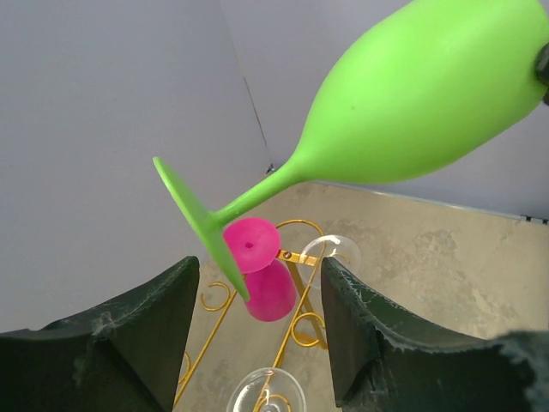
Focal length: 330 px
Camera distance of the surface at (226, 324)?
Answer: 0.705m
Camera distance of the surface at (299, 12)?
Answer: 0.646m
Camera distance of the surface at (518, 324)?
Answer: 0.580m
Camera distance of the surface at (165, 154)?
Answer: 0.667m
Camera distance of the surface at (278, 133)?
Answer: 0.924m
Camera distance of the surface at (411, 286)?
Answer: 0.668m
